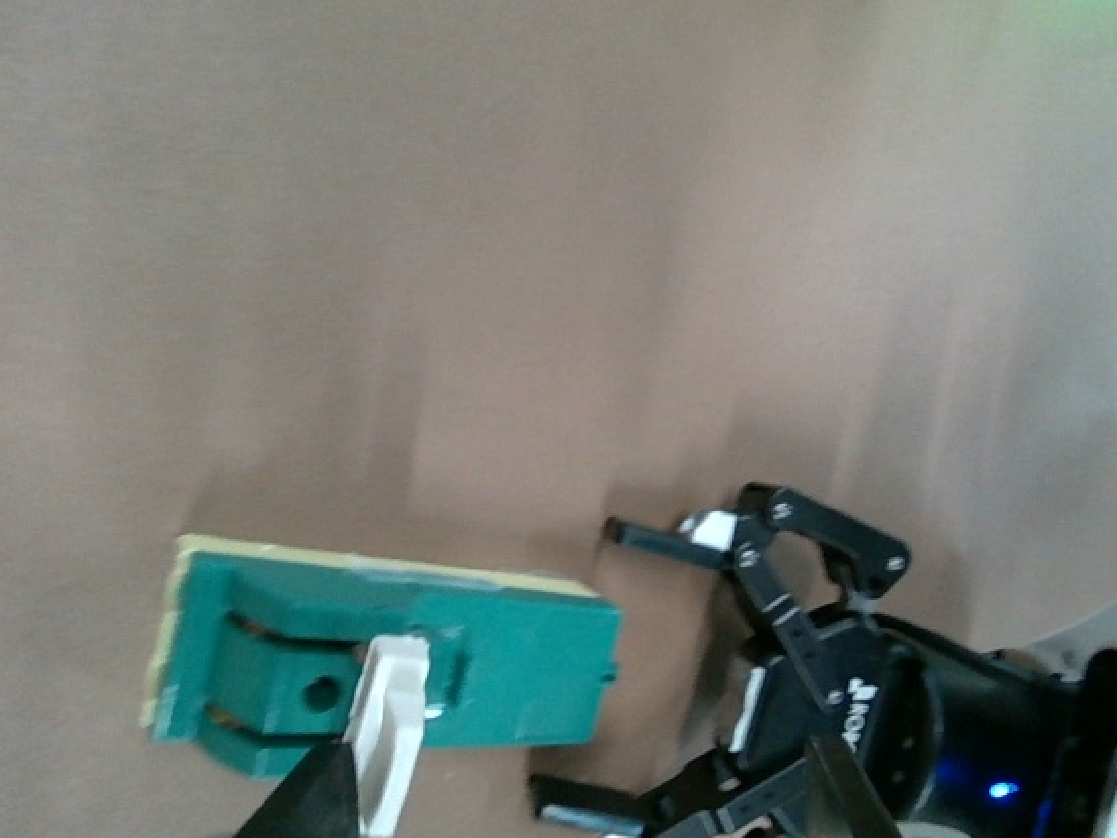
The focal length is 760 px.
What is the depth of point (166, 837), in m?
0.201
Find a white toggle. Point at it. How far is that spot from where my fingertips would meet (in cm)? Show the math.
Where the fingertips would meet: pixel (583, 752), depth ≈ 16.4 cm
White toggle: pixel (386, 717), depth ≈ 15.2 cm
Forward = object depth - fingertip depth = 15.2 - 16.4 = -1.2 cm
Right of the fingertips ≈ -3.9 cm
Down from the fingertips ≈ -1.1 cm
Total distance = sqrt(forward^2 + right^2 + down^2) = sqrt((-1.2)^2 + (-3.9)^2 + (-1.1)^2) = 4.2 cm
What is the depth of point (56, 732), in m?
0.184
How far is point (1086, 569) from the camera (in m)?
0.463
